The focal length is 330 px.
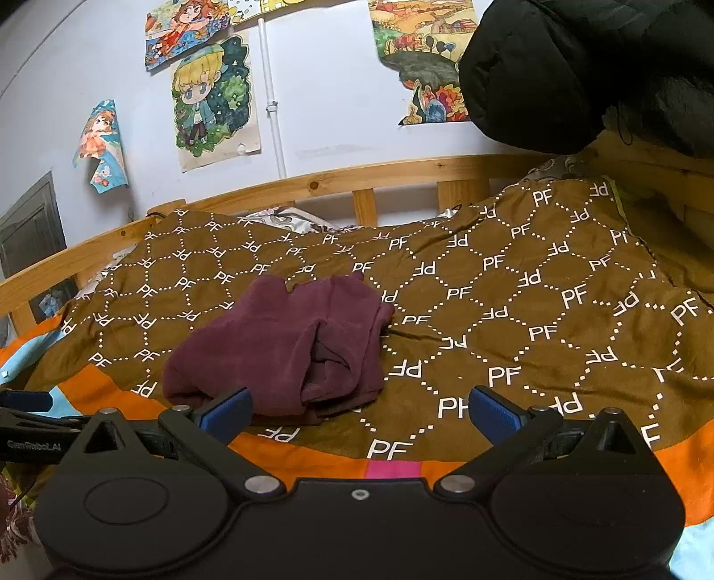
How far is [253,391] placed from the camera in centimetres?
26.8

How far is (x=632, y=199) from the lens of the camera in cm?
37.3

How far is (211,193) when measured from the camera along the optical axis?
814 mm

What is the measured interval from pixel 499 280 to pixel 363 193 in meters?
0.411

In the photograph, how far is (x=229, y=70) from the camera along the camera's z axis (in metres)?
0.669

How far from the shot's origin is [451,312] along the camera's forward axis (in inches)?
16.17

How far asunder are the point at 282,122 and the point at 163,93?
411mm

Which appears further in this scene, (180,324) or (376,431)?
(180,324)

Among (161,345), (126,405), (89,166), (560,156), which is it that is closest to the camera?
(126,405)

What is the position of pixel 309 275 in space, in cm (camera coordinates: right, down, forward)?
(-8.5, -5.2, 54.6)

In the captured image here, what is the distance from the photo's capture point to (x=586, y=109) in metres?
0.344

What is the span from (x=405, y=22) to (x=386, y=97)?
218 mm

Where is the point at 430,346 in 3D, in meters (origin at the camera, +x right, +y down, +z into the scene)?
(0.078, 0.045, 0.364)

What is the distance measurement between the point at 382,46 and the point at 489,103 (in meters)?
0.389

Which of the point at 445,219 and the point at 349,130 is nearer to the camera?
the point at 445,219

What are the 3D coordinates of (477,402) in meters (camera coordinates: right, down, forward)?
(0.045, 0.037, 0.119)

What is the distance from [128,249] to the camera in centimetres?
65.2

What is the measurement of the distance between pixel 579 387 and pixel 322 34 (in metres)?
0.876

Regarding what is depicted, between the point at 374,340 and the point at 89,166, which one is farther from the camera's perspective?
the point at 89,166

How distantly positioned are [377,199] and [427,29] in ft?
1.510

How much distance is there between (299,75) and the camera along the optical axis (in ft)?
2.199

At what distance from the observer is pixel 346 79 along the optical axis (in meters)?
0.667

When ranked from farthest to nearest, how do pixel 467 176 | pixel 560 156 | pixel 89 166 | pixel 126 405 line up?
1. pixel 89 166
2. pixel 467 176
3. pixel 560 156
4. pixel 126 405
